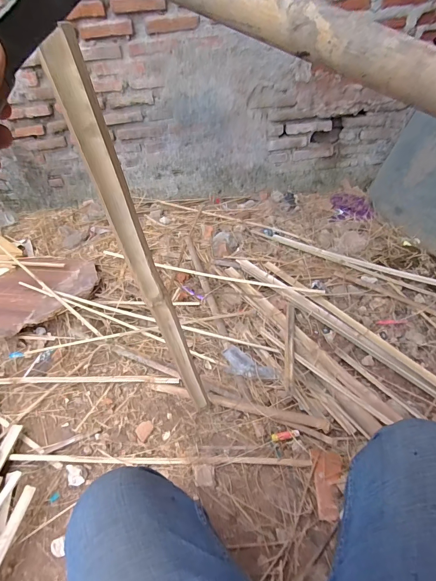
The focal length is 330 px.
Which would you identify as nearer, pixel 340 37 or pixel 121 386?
pixel 340 37

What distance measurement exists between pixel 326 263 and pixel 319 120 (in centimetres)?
70.0

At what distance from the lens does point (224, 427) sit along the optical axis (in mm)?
907

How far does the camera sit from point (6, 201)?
1.804m

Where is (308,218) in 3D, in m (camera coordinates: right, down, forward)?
(0.437, -0.349, 1.598)

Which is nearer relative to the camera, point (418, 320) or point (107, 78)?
point (418, 320)

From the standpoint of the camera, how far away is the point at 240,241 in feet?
4.887

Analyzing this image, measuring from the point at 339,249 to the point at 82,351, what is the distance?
1094mm

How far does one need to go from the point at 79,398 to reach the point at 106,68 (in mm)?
1323

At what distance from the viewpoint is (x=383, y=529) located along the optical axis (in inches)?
15.98

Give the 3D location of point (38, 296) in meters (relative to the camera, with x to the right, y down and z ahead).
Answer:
(-0.682, 0.024, 1.248)

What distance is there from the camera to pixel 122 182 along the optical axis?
1.324 feet

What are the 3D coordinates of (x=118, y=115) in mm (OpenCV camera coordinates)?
(-455, -804, 1510)

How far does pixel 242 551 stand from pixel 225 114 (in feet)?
5.165

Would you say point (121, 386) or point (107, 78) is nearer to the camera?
point (121, 386)

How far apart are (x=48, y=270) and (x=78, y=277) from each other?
11.9cm

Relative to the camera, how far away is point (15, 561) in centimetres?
72.9

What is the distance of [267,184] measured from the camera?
173.8cm

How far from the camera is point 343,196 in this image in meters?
1.678

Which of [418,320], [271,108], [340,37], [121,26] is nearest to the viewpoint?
[340,37]

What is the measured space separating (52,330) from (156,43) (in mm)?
1204

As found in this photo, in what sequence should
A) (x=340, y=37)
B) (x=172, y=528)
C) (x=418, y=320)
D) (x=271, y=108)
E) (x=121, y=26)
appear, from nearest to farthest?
(x=340, y=37)
(x=172, y=528)
(x=418, y=320)
(x=121, y=26)
(x=271, y=108)

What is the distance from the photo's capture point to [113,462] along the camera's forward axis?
0.858 meters
